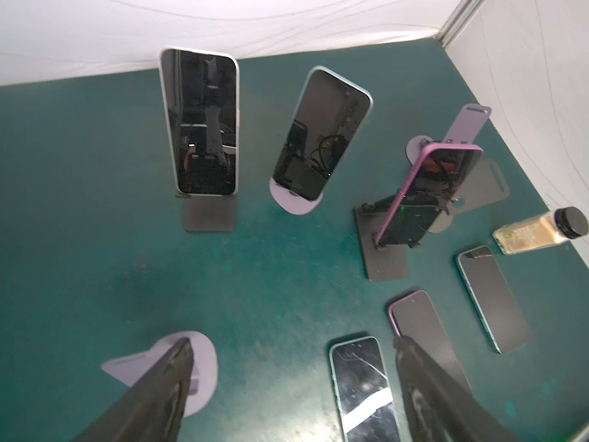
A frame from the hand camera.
more remote of the surface at [420, 284] and the purple phone at pixel [425, 196]:
the surface at [420, 284]
the white phone at pixel [201, 122] camera depth:
259 mm
the surface at [369, 347] distance to camera:
339 mm
the surface at [278, 329] z distance from camera:
332 mm
depth at the surface at [127, 50]:
386 mm
